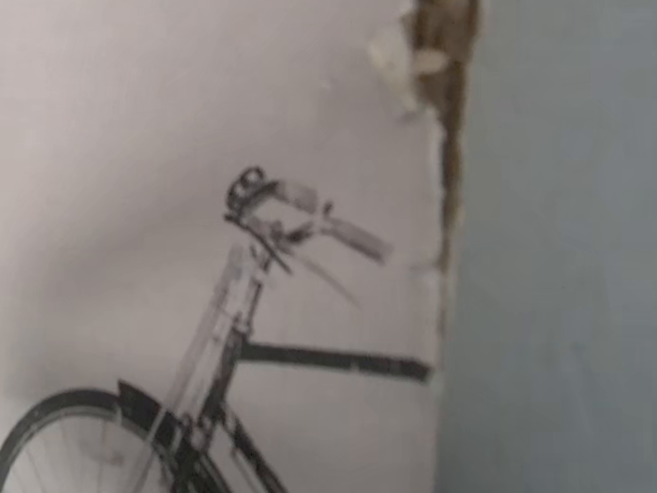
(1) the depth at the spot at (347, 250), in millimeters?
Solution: 77 mm
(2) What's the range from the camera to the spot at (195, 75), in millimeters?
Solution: 82 mm
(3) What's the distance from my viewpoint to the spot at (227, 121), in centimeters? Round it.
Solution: 8 cm
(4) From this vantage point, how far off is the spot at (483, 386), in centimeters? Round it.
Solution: 10 cm
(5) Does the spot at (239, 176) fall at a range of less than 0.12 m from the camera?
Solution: yep
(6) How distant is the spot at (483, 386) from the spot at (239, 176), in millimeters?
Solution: 41 mm
